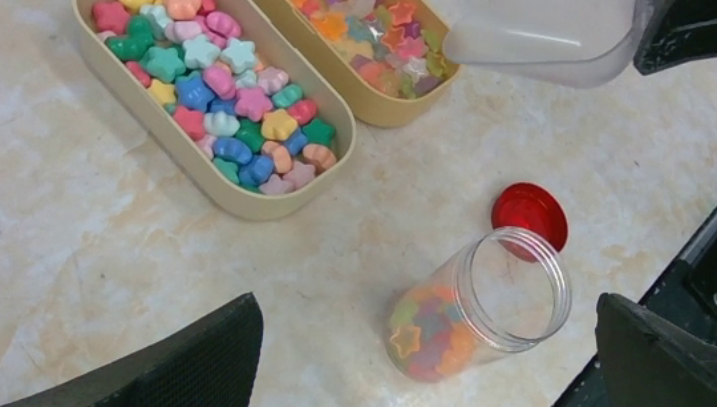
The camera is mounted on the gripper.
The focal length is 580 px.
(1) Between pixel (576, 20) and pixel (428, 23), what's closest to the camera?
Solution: pixel (576, 20)
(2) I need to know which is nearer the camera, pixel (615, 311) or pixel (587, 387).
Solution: pixel (615, 311)
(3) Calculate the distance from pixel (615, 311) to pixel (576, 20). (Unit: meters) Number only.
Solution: 0.231
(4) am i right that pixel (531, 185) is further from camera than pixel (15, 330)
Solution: yes
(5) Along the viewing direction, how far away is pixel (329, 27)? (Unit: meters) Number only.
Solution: 0.455
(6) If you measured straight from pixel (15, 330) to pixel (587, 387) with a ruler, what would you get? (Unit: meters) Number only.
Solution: 0.364
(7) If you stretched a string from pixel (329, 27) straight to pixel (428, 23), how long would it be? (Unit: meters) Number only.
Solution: 0.078
